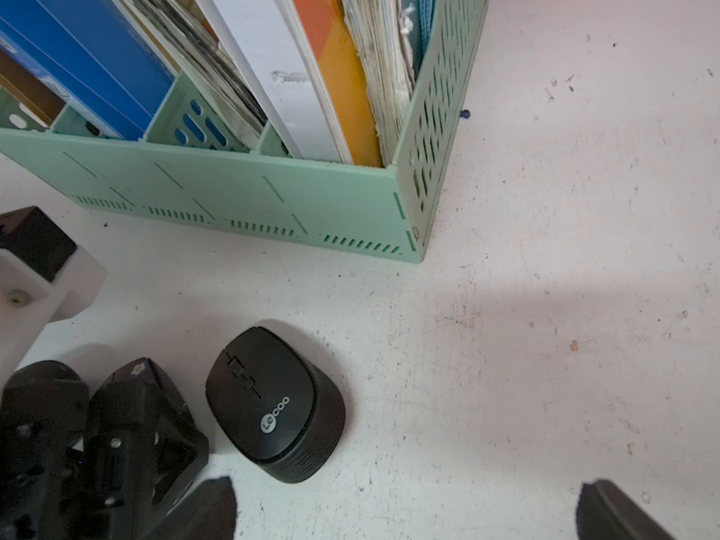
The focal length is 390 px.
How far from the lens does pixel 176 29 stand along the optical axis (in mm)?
215

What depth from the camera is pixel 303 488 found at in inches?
9.00

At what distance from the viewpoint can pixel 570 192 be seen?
251mm

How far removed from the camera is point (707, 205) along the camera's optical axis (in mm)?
218

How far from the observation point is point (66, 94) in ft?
0.92

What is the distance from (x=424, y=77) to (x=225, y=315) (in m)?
0.20

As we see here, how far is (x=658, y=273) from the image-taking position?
212 millimetres

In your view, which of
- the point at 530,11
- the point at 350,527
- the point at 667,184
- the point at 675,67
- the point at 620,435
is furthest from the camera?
the point at 530,11

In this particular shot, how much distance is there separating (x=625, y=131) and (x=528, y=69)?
0.09 m

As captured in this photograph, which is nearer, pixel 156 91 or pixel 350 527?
pixel 350 527

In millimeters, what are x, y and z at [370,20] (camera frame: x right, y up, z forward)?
(6, 98, 167)

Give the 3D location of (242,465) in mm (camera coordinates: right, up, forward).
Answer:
(-71, -113, 246)

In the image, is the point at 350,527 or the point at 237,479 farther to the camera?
the point at 237,479

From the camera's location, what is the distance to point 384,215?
8.83 inches

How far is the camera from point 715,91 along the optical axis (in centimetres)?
24.9

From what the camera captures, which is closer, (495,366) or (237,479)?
(495,366)

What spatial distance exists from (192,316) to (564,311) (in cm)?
26.1

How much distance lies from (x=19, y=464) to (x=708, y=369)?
0.32 meters

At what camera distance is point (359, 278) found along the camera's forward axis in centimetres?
27.5

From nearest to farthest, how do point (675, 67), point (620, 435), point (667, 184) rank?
point (620, 435) → point (667, 184) → point (675, 67)

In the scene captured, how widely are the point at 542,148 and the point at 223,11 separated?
0.21 meters

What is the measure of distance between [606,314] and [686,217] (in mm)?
83

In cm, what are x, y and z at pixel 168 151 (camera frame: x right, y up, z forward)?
(-11.0, 6.4, 24.8)
